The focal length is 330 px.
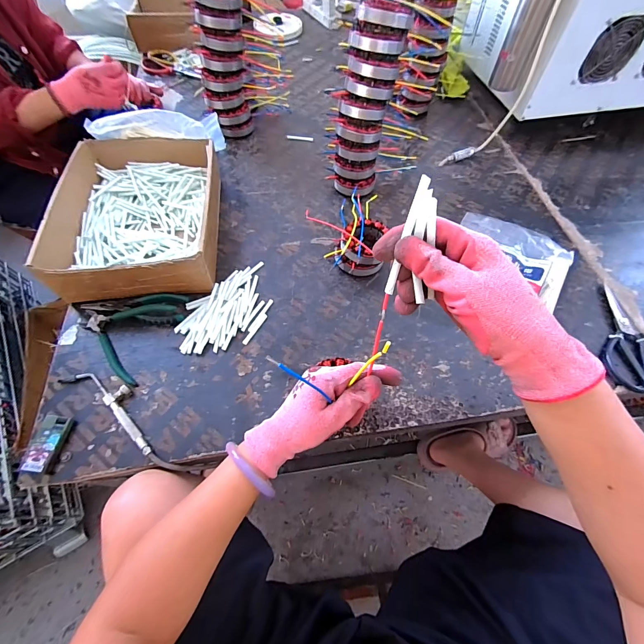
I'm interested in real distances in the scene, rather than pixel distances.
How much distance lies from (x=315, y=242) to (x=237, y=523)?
466 millimetres

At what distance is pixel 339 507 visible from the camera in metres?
0.90

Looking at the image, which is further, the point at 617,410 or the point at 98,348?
the point at 98,348

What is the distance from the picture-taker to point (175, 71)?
0.91m

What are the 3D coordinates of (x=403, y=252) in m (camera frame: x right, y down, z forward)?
(0.058, -0.049, 0.235)

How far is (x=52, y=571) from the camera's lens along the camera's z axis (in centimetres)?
82.0

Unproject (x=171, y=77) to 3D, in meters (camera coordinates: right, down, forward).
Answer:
(-0.413, -0.671, 0.904)

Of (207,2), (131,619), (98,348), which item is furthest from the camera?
(207,2)

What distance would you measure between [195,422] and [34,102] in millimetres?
742

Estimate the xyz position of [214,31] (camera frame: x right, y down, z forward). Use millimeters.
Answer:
(-207, -563, 637)

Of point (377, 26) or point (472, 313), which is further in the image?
point (377, 26)

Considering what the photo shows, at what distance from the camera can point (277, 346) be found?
1.673 feet

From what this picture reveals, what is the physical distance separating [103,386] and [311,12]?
1345 mm

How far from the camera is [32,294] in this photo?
3.569 feet

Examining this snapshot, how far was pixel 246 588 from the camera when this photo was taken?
373mm

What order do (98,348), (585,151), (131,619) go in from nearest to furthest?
(131,619) → (98,348) → (585,151)

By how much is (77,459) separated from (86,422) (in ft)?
0.15

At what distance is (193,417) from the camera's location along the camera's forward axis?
17.59 inches

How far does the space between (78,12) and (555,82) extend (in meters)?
1.41

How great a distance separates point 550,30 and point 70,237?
971 mm

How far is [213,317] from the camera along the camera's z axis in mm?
510

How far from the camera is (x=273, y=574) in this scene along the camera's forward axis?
32.25 inches

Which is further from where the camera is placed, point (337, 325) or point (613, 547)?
point (337, 325)
